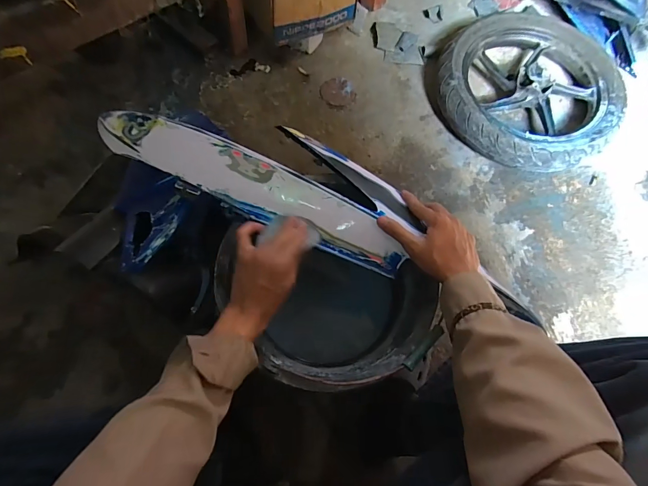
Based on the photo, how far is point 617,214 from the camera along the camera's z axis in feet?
2.938

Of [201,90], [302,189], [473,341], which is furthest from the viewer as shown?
[201,90]

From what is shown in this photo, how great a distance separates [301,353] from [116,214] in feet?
1.493

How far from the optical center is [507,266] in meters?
0.823

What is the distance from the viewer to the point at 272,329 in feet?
2.502

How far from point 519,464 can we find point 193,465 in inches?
11.90

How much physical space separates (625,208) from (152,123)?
1.084m

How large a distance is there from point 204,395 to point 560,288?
797mm

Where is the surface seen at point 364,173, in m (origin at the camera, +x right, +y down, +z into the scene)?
(0.064, -0.110, 0.578)

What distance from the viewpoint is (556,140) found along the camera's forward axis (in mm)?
889

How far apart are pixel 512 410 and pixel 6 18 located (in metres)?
0.949

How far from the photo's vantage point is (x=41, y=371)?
68.2 cm

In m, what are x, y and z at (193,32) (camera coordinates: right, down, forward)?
(-0.374, -0.605, 1.040)

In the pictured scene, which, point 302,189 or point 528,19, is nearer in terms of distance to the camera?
point 302,189

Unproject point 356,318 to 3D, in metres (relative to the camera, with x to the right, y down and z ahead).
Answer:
(0.074, 0.170, 0.808)

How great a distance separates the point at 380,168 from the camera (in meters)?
0.910

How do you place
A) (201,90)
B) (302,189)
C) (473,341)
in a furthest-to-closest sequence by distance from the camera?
(201,90) → (302,189) → (473,341)

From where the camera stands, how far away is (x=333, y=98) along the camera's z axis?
38.02 inches

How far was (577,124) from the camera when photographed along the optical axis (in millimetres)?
951

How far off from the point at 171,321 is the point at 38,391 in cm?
26.1

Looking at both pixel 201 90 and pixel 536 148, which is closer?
pixel 536 148

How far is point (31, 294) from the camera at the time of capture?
727 millimetres

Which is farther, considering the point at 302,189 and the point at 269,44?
the point at 269,44
